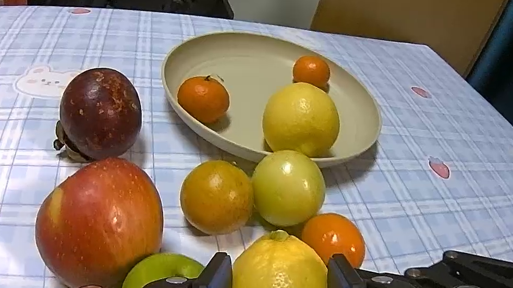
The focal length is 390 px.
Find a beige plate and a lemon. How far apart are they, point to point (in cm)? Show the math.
Beige plate: at (254, 64), depth ≈ 39.5 cm
Lemon: at (300, 119), depth ≈ 27.0 cm
Gap in the image plane ≈ 8.4 cm
Depth gap = 39.5 - 27.0 = 12.5 cm
Distance = √(gap in the image plane² + depth gap²) = √(8.4² + 12.5²) = 15.1 cm
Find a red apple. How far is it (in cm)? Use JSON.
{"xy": [100, 220], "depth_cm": 16.1}
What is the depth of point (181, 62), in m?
0.343
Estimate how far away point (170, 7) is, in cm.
104.8
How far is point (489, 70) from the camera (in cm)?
66.3
